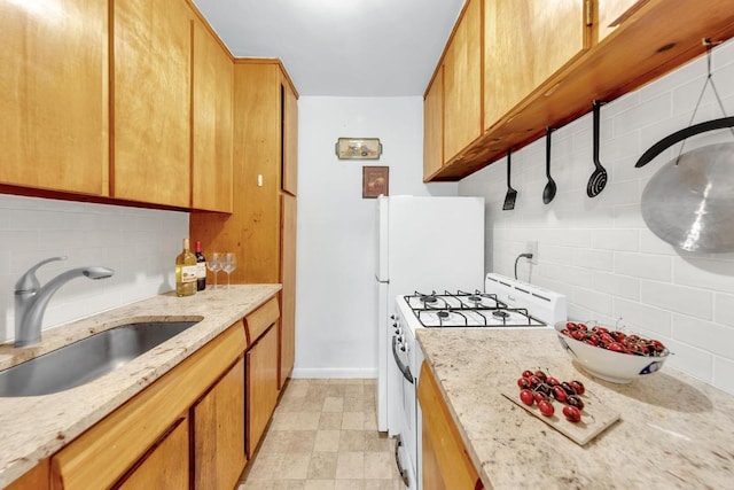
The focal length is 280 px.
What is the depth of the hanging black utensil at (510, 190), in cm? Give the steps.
Opposite edges: (511, 149), (506, 211)
True size ≈ 36.8 cm
Apparent size = √((511 - 506)² + (211 - 149)²) = 62 px
Distance = focal length · true size / apparent size = 280 · 36.8 / 62 = 166.2 cm
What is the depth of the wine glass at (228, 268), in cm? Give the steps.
Opposite edges: (234, 254), (226, 286)
True size ≈ 20.5 cm
Apparent size = √((234 - 226)² + (286 - 254)²) = 33 px
Distance = focal length · true size / apparent size = 280 · 20.5 / 33 = 173.9 cm
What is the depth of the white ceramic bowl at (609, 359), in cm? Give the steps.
Opposite edges: (554, 327), (667, 358)
True size ≈ 28.8 cm
Apparent size = √((667 - 554)² + (358 - 327)²) = 117 px
Distance = focal length · true size / apparent size = 280 · 28.8 / 117 = 68.9 cm
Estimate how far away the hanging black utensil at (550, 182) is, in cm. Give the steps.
Opposite edges: (551, 129), (547, 204)
True size ≈ 35.3 cm
Apparent size = √((551 - 547)² + (204 - 129)²) = 75 px
Distance = focal length · true size / apparent size = 280 · 35.3 / 75 = 131.8 cm
